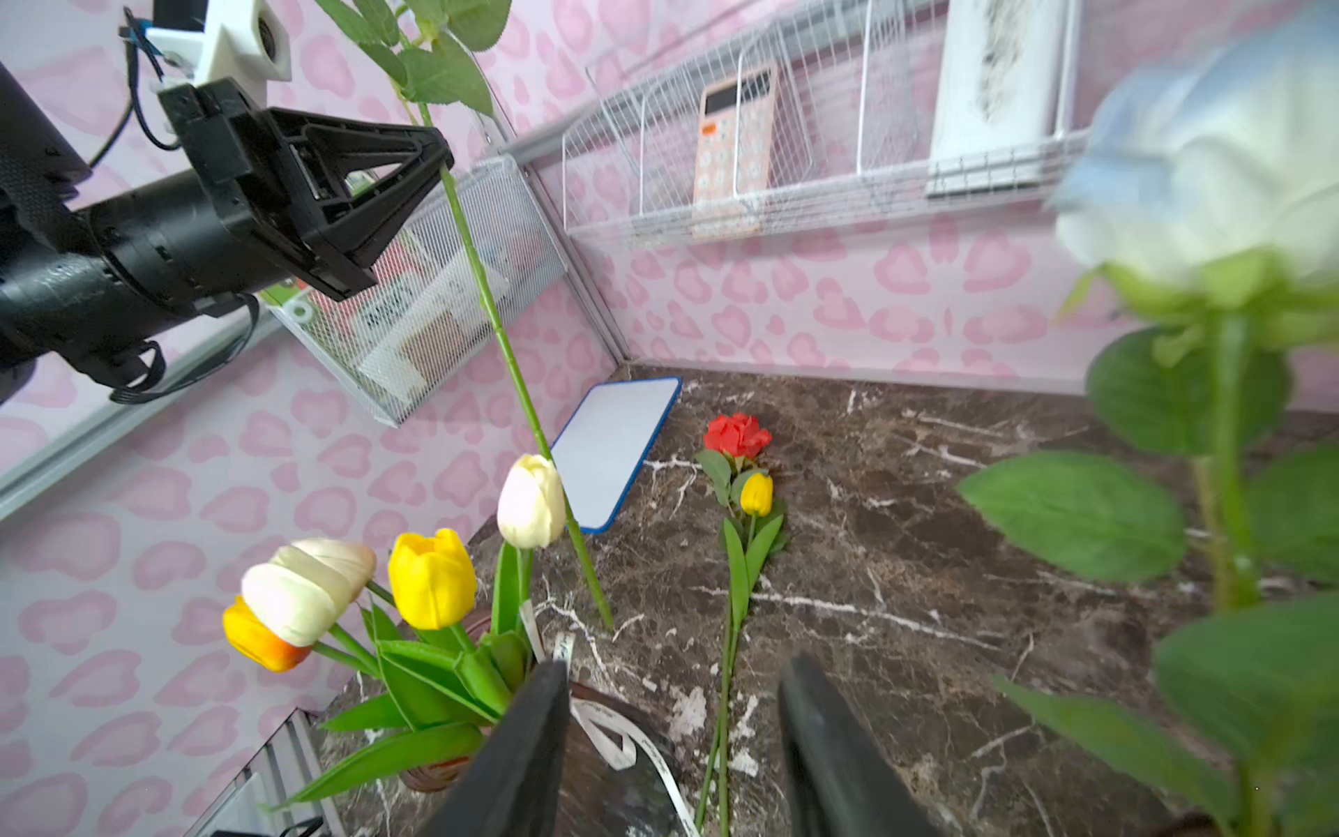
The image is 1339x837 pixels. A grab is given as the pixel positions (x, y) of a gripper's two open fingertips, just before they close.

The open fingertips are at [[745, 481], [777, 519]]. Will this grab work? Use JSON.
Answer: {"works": false, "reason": "blocked"}

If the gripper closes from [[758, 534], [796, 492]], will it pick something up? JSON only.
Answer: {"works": false, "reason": "slips"}

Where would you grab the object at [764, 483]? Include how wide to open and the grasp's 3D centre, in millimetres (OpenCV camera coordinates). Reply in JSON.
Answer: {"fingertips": [[742, 522], [780, 482]], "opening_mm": 65, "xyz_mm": [114, 89, 544]}

